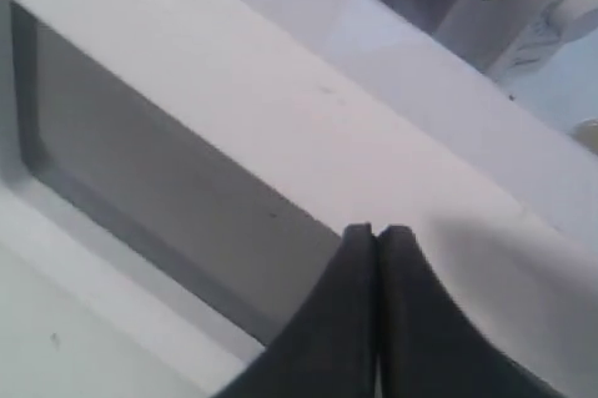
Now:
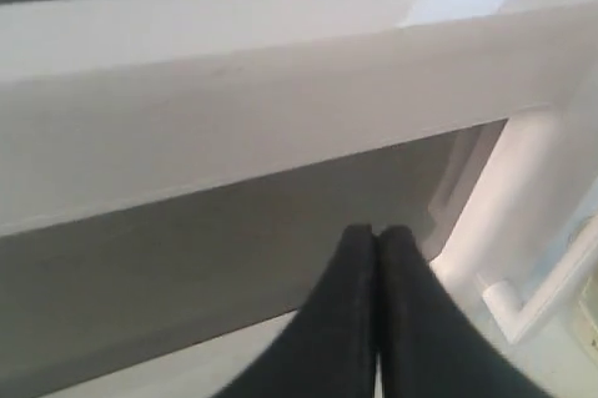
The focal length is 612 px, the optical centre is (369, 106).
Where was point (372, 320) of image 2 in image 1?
on the gripper
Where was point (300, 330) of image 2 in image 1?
on the gripper
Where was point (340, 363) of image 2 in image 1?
on the gripper
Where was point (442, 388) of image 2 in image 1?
on the gripper
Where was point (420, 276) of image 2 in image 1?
on the gripper
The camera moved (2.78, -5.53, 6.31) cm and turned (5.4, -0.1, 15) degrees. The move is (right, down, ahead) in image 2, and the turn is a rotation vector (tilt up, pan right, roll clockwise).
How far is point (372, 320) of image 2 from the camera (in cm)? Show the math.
Match in image 1: it moves with the camera, so can't triangulate
Estimated depth ≈ 8.9 cm
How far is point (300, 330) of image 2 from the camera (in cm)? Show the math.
Match in image 1: it moves with the camera, so can't triangulate
Estimated depth ≈ 8.0 cm
